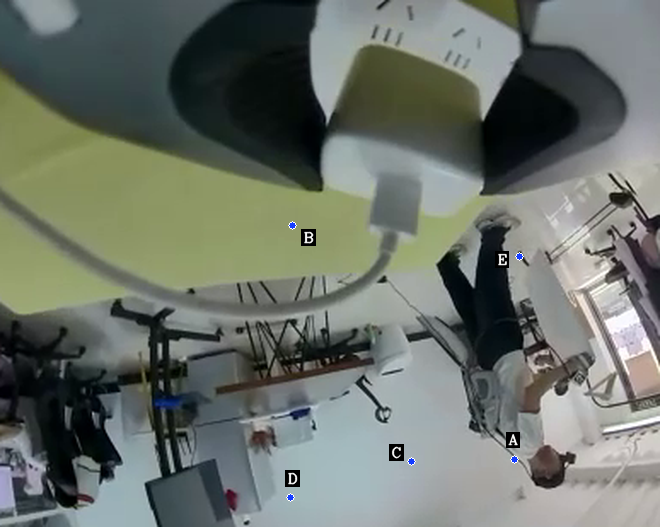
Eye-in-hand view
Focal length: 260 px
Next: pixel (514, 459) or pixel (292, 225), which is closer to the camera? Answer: pixel (292, 225)
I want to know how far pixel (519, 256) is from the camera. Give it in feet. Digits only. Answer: 6.7
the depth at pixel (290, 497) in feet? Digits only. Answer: 7.0
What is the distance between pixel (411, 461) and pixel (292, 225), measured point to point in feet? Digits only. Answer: 11.0
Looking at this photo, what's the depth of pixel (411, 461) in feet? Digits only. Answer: 7.9
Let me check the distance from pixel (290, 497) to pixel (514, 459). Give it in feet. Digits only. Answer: 10.3
